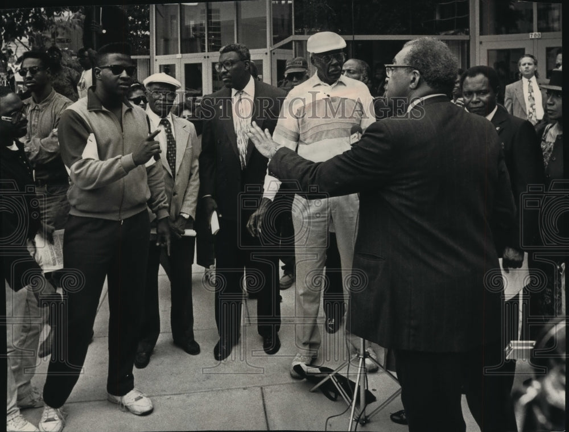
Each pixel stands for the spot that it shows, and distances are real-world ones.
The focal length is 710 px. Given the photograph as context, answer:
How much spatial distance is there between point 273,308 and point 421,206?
50.3 inches

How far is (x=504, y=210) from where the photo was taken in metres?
3.54

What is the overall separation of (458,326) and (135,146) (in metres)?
1.88

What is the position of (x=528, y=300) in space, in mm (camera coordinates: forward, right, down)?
(3977, 1362, 469)

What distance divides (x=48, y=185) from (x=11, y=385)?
42.8 inches

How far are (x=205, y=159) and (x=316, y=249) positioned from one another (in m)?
0.79

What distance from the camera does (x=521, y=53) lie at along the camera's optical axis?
3.85 metres

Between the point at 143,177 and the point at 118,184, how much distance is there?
0.47 feet

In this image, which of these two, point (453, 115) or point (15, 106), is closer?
point (453, 115)

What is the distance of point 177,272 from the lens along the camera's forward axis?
3982mm

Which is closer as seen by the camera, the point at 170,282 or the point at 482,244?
the point at 482,244

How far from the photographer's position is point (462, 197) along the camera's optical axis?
10.1 feet

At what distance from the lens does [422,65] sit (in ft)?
10.3

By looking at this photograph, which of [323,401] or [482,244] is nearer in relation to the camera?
[482,244]

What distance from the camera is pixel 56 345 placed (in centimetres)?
385

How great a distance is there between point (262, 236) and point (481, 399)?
1.45 metres

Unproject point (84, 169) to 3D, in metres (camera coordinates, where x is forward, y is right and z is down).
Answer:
(3.65, -1.02, -0.24)

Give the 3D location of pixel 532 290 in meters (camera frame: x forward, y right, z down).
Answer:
(3.97, 1.38, 0.41)

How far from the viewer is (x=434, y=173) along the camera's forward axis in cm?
302

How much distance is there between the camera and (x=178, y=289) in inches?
156

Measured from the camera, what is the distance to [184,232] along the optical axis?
3986 millimetres
